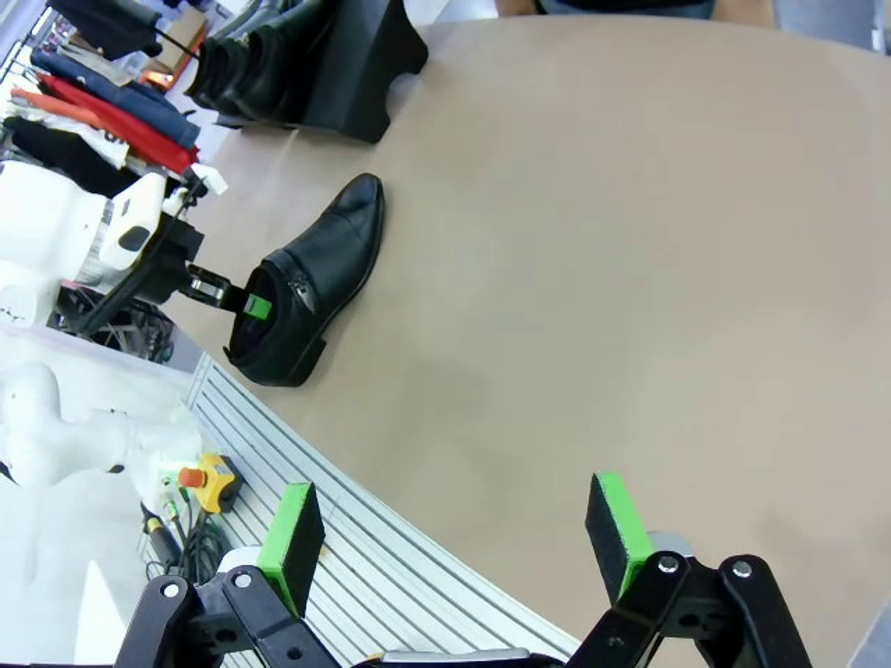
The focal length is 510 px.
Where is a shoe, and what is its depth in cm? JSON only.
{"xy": [311, 277], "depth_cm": 53.2}
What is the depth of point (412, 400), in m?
0.494
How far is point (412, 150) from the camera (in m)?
0.592
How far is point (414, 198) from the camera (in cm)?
56.7
